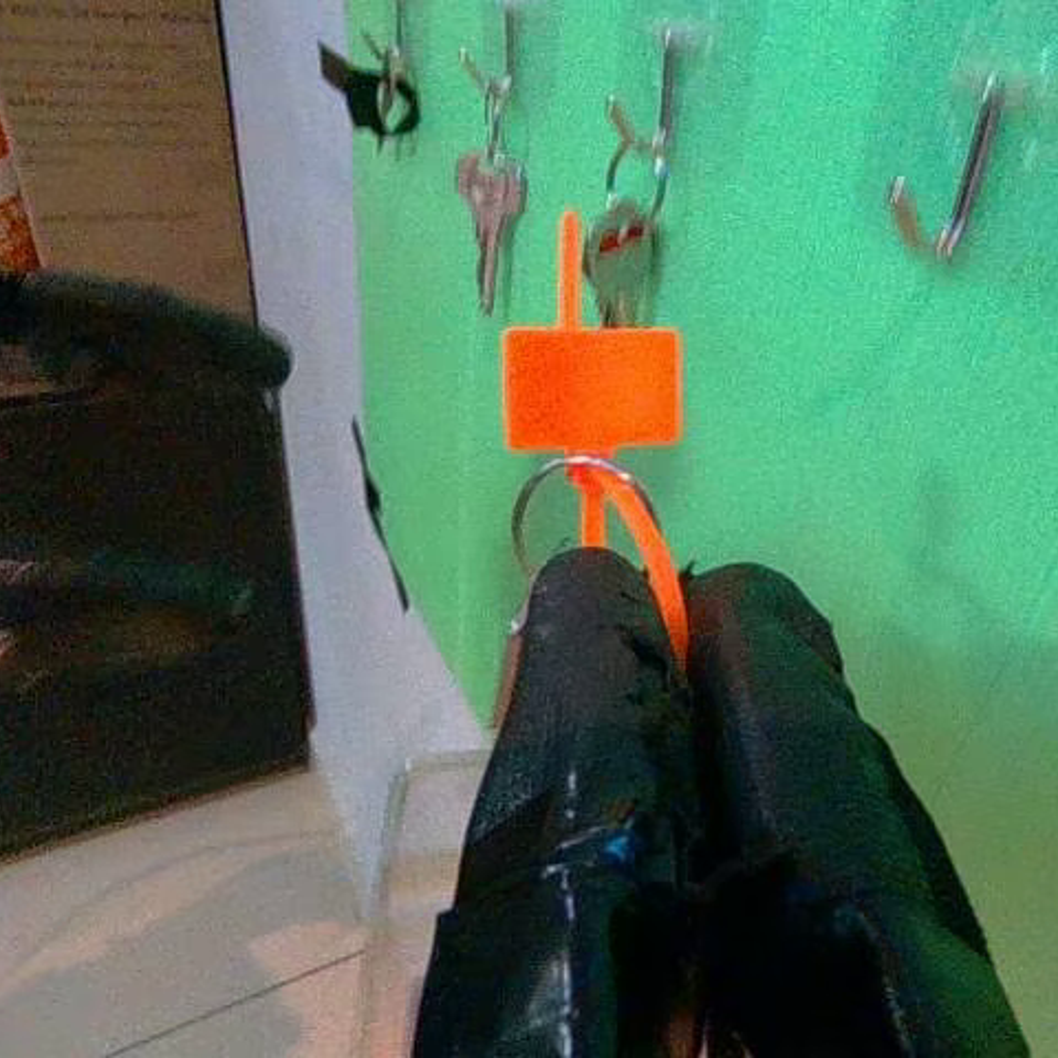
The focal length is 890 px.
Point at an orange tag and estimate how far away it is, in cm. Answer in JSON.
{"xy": [583, 386], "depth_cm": 11.4}
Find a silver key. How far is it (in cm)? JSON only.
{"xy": [494, 186], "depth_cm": 24.6}
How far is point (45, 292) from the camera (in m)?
0.211
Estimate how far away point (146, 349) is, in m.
0.221
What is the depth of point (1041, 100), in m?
0.108
